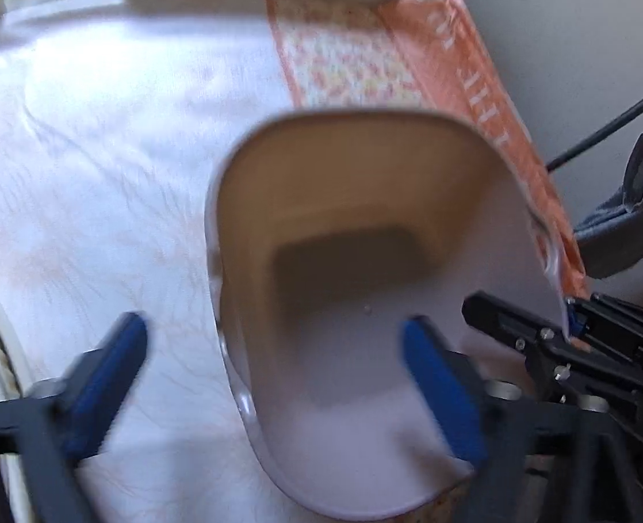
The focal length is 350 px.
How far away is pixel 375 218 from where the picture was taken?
19.1cm

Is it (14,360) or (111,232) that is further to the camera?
(111,232)

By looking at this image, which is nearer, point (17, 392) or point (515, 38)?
point (17, 392)

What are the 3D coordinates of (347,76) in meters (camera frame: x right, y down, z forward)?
(0.021, -0.126, 0.222)

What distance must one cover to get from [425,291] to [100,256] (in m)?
0.167

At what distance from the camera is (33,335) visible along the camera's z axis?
0.119 meters

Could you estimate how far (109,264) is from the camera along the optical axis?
0.141 meters

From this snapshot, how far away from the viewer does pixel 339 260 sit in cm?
17.9

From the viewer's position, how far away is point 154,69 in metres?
0.176

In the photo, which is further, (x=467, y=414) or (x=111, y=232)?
(x=111, y=232)

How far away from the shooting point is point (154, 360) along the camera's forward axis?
0.138 meters

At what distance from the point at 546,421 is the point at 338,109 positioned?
124 mm

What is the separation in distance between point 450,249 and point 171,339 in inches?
5.95

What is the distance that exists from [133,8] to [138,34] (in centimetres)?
3.3

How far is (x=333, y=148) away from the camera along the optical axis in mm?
143

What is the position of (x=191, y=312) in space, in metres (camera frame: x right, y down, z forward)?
(-0.057, 0.023, 0.149)

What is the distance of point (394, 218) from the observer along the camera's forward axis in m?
0.194

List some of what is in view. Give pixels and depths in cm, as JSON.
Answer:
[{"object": "large pale pink square bowl", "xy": [369, 273], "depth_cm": 18.2}]
